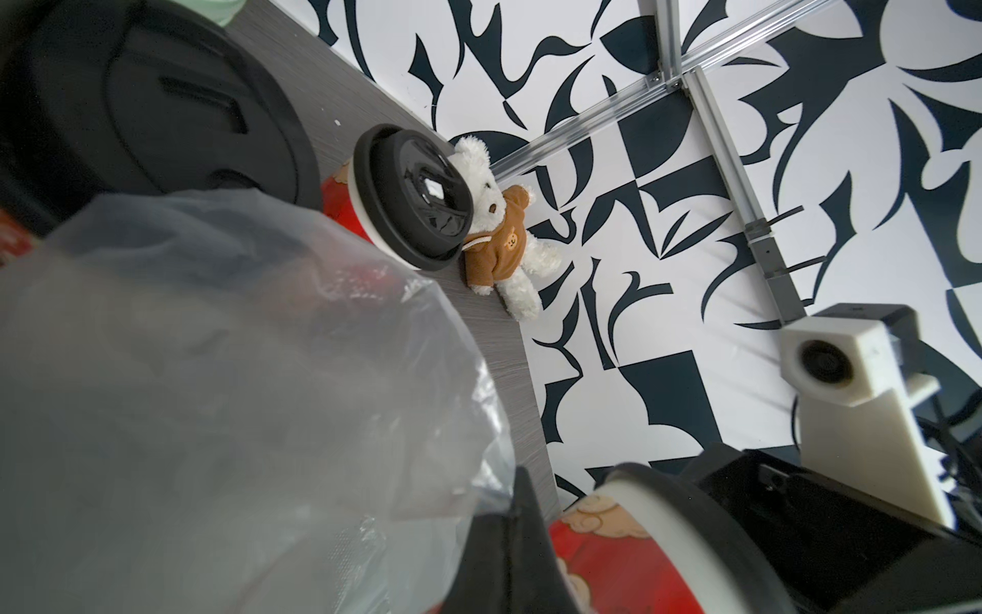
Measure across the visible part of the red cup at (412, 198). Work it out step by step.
Actual span ≈ 8.6 cm
Edge pixels: (350, 159), (466, 233)
Span in the image = sqrt((466 - 350)^2 + (233 - 159)^2) = 138 px
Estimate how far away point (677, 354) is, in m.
0.625
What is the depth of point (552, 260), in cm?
71.4
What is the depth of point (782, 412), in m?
0.547
